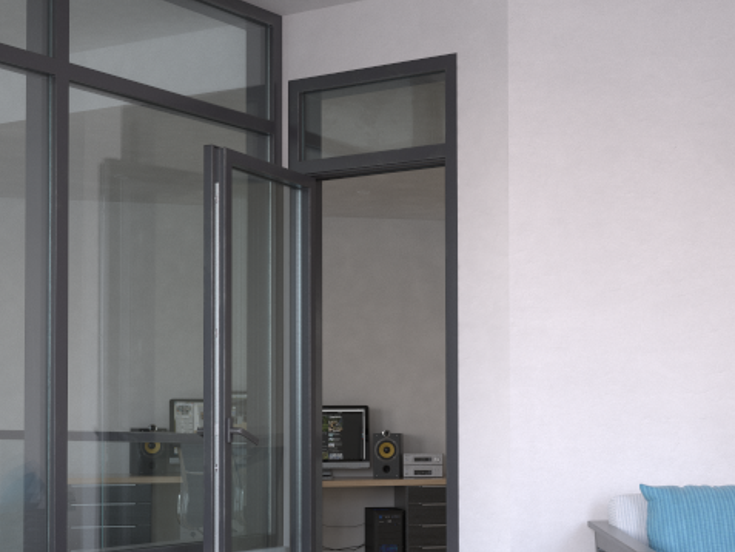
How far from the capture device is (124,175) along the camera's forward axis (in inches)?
219

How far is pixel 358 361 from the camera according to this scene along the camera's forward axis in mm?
10316

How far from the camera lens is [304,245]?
6.13 metres

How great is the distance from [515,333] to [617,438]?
2.00 ft

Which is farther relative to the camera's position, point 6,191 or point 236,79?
point 236,79

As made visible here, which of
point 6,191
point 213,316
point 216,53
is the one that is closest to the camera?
point 6,191

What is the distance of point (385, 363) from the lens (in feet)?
33.9

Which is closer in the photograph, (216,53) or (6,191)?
(6,191)

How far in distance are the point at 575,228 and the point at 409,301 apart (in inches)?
191

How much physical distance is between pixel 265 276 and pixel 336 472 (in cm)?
459

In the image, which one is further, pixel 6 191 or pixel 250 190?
pixel 250 190

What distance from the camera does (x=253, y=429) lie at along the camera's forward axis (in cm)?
570

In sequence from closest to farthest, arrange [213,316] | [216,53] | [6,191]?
[6,191]
[213,316]
[216,53]

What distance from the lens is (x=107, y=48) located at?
5.55 meters

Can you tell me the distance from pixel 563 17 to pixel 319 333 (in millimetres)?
1785

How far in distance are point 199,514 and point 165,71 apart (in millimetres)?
1829

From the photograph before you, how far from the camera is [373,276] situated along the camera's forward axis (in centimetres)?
1040

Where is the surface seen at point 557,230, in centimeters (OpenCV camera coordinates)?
(78, -19, 561)

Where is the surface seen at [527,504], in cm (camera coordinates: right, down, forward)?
(65, 93, 547)

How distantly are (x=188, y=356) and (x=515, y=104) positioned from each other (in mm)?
1708

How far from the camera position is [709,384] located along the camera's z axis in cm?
564

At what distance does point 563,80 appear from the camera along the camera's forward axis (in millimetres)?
5679

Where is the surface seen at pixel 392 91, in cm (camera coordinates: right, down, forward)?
(11, -79, 602)
